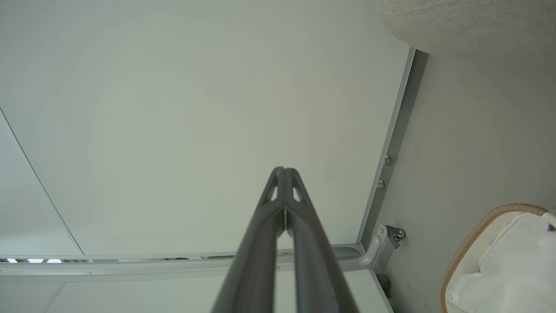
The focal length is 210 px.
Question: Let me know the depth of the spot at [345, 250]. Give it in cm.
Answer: About 91.7 cm

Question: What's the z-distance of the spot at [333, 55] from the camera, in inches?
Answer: About 22.6 in

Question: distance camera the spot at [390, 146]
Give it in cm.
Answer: About 80.5 cm

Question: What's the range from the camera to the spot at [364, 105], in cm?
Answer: About 64.4 cm

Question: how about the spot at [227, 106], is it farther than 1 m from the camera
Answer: No

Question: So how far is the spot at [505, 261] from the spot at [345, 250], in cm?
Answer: About 63.2 cm

